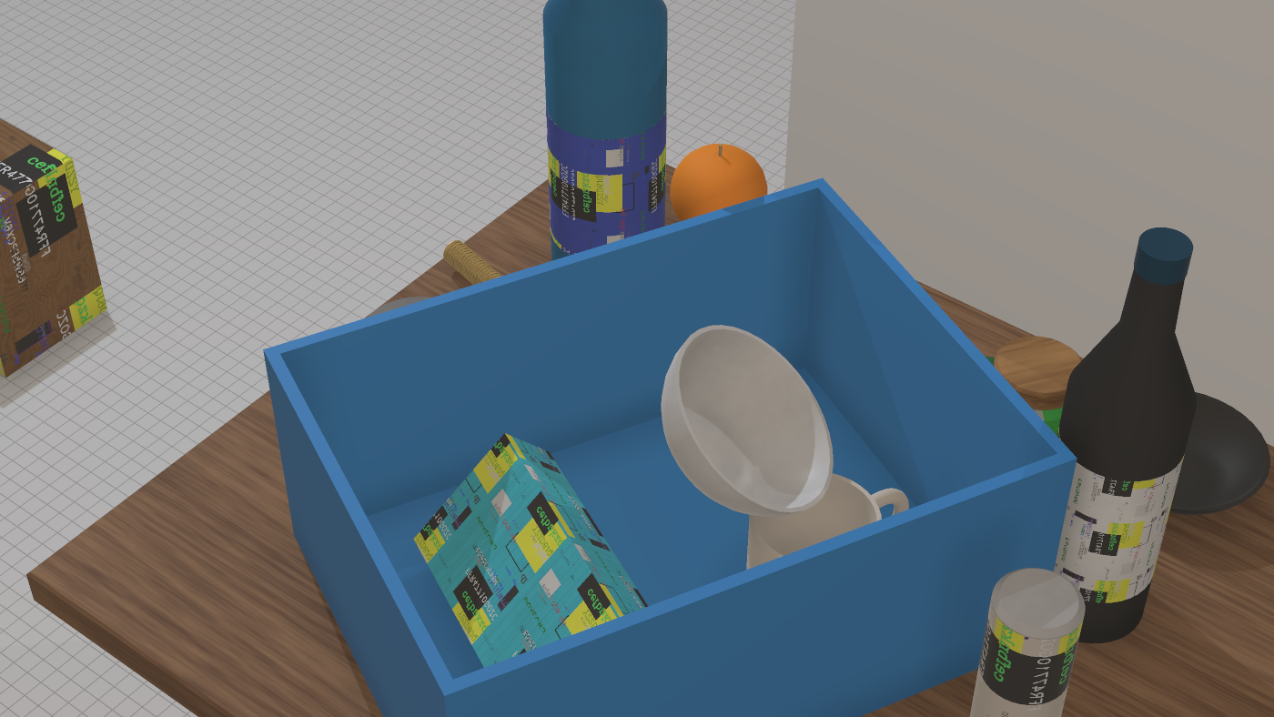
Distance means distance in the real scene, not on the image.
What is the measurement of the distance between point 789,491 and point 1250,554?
12.98 inches

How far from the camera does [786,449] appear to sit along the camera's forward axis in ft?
4.301

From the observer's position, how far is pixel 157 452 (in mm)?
2680

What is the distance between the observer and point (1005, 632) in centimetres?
115.9

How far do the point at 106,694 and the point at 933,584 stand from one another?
4.737 ft

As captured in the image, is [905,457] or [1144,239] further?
[905,457]

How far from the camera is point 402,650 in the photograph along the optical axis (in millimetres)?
1137

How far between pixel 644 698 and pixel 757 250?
1.221ft

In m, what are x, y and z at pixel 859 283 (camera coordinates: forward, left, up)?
(1.373, -0.150, 0.051)

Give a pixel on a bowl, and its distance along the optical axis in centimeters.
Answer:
(745, 424), 131.7 centimeters

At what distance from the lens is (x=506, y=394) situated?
4.514 feet

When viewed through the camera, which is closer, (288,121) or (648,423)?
(648,423)

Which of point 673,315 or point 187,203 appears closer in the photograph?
point 673,315

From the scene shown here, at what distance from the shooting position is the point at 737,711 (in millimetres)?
1202

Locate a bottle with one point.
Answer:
(1127, 443)

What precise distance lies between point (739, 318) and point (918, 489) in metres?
0.175

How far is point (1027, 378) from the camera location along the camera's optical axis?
127.2 centimetres

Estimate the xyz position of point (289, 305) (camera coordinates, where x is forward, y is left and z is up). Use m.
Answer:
(2.898, 0.494, 0.076)

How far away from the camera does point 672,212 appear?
1639 millimetres
